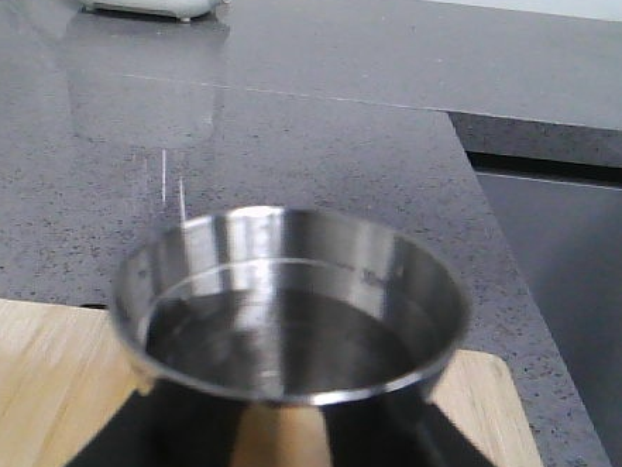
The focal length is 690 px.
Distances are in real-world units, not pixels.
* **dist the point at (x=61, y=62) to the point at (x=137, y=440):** 0.664 m.
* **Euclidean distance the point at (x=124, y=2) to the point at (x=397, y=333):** 0.825 m.
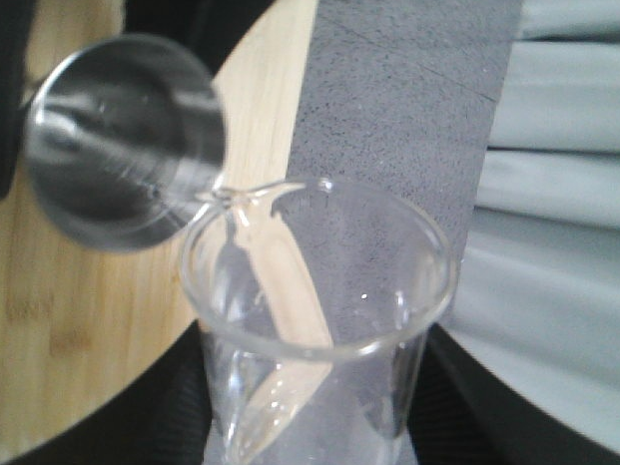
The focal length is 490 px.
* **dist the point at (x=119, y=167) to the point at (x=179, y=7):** 0.044 m.
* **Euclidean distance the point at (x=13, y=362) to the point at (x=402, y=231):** 0.282 m.
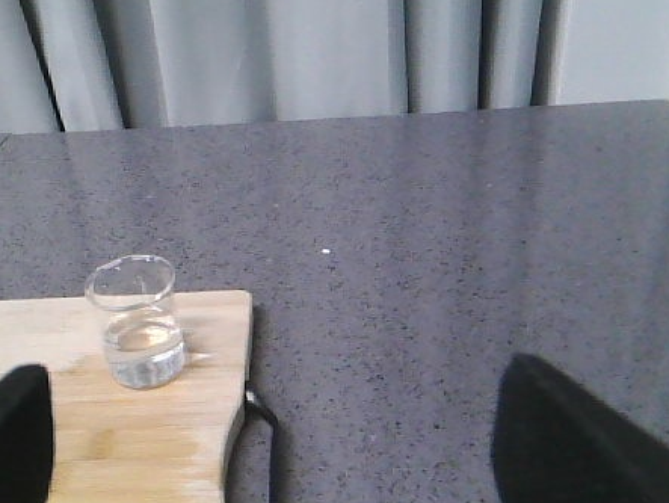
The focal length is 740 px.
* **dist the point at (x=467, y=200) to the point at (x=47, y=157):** 0.401 m.
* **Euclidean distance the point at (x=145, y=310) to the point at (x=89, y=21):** 0.416 m.
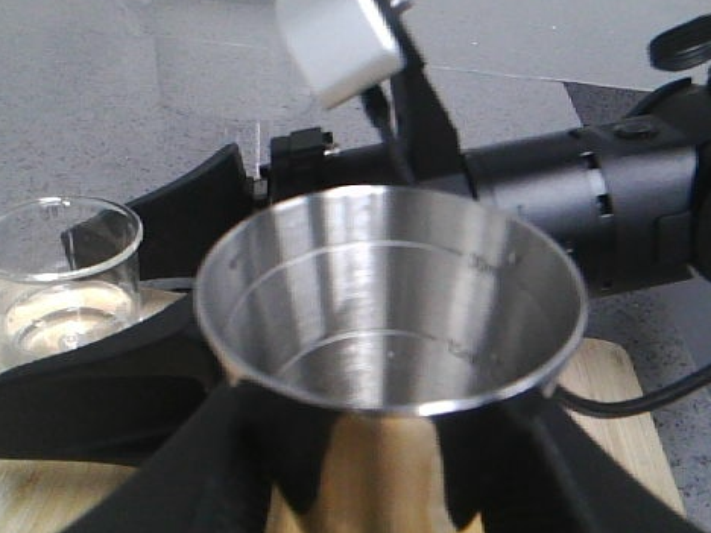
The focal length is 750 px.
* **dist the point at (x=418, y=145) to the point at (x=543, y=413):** 0.136 m.
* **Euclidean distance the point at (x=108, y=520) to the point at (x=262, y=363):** 0.040 m.
